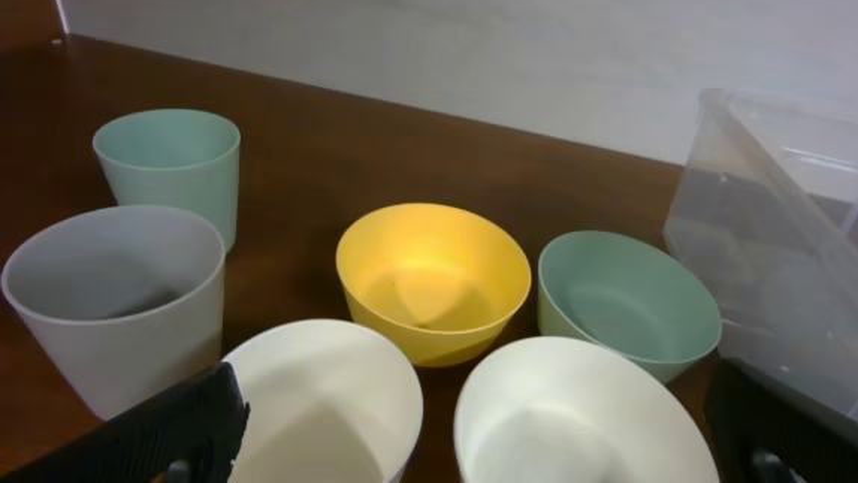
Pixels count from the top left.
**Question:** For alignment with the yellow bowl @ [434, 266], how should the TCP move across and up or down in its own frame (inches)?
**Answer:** Shift 1.3 inches left and 4.7 inches down.

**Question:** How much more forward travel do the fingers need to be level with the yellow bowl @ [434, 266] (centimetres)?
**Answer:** 23.5 centimetres ahead.

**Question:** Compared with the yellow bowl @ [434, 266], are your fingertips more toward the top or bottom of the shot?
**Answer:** The fingertips are nearer the bottom of the shot than the yellow bowl @ [434, 266].

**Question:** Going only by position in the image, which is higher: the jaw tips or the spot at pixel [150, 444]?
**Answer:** The jaw tips are higher in the image.

